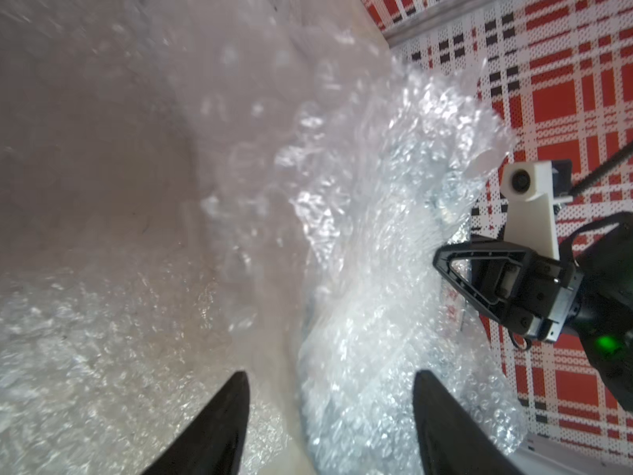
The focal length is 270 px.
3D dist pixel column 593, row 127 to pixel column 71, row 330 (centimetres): 83.9
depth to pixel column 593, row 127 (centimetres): 52.0
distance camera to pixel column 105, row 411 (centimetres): 15.6
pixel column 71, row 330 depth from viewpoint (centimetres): 14.7
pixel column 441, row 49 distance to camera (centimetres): 66.5
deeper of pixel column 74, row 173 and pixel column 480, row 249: pixel column 480, row 249
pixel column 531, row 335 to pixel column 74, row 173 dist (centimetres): 32.9
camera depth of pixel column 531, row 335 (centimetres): 20.8
